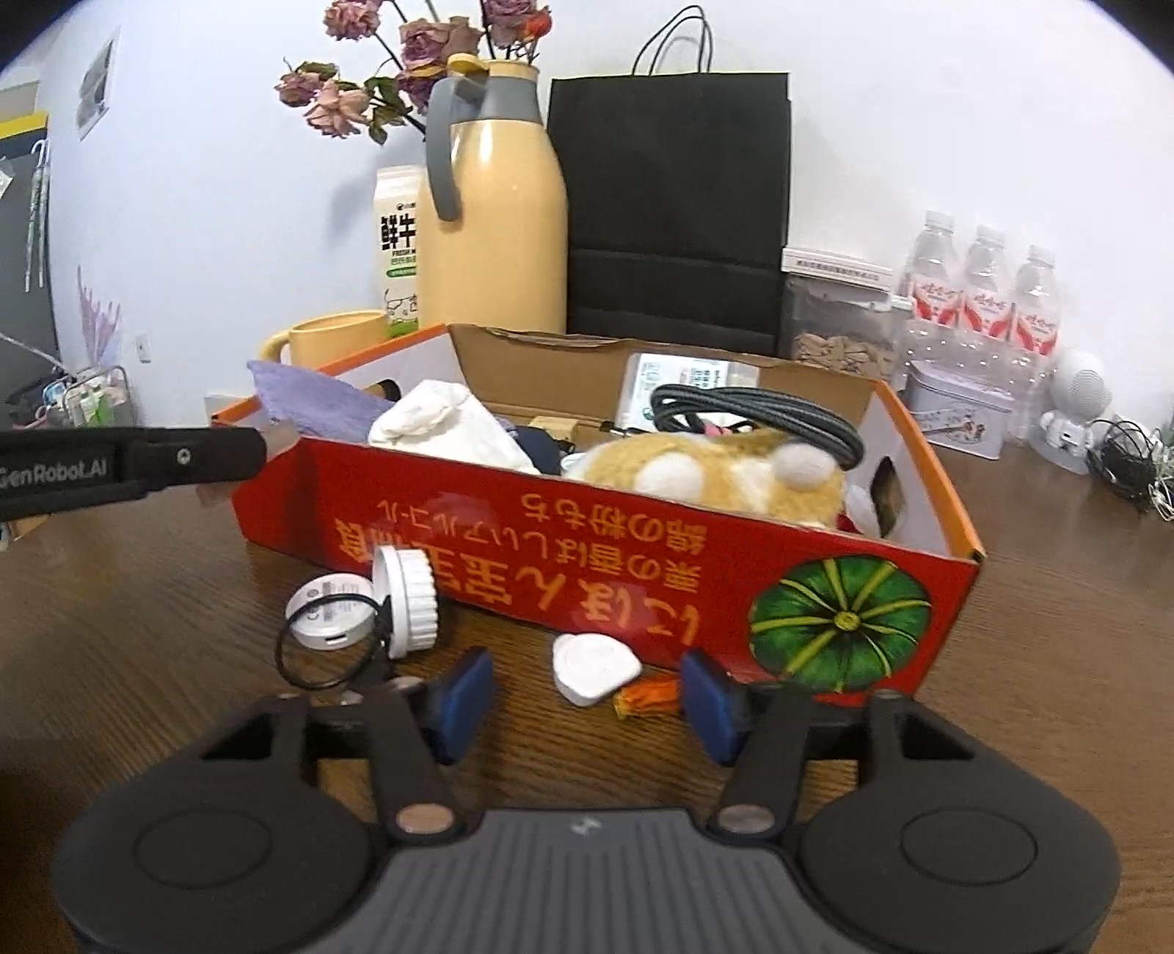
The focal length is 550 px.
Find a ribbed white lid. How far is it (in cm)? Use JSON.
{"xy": [406, 600], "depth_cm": 17.6}
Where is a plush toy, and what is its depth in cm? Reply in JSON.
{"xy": [705, 470], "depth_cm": 17.8}
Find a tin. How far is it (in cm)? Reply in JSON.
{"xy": [954, 418], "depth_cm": 41.1}
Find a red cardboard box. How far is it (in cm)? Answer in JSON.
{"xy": [514, 528], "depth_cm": 18.2}
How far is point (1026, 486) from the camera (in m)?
0.368
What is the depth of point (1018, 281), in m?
0.405
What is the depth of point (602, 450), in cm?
20.9
